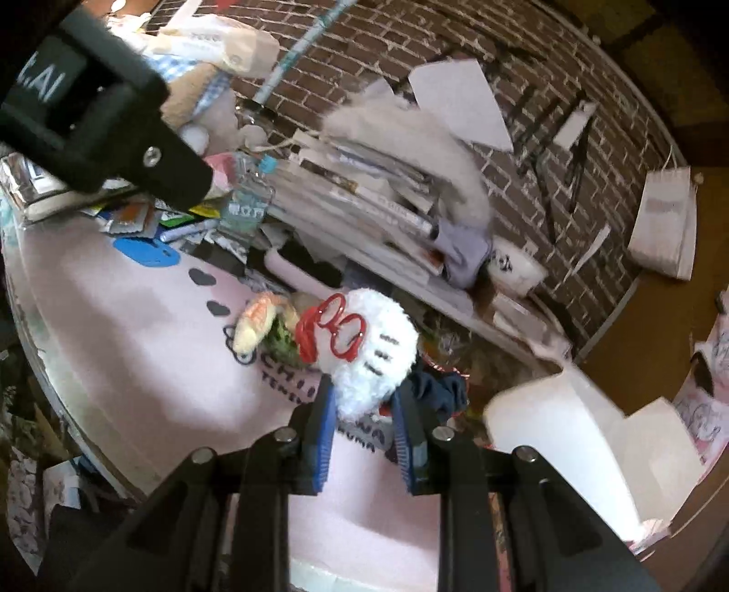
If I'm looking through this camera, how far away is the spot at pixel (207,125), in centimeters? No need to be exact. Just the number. 25
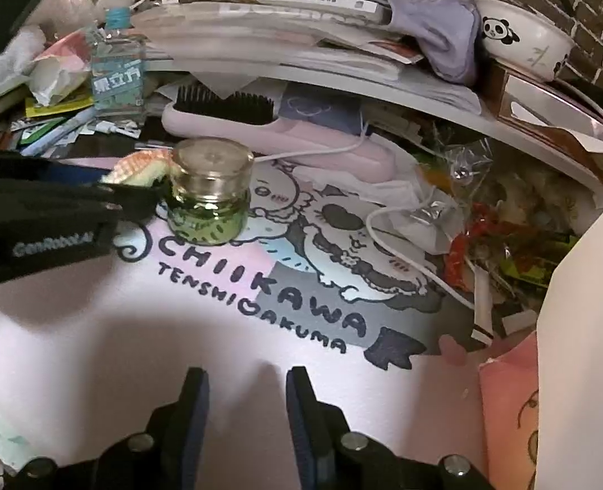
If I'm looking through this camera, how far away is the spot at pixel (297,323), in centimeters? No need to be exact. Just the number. 16
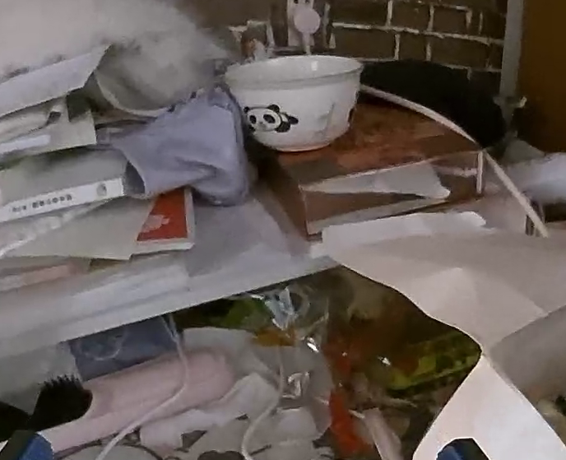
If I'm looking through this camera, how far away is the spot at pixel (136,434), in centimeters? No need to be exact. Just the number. 31
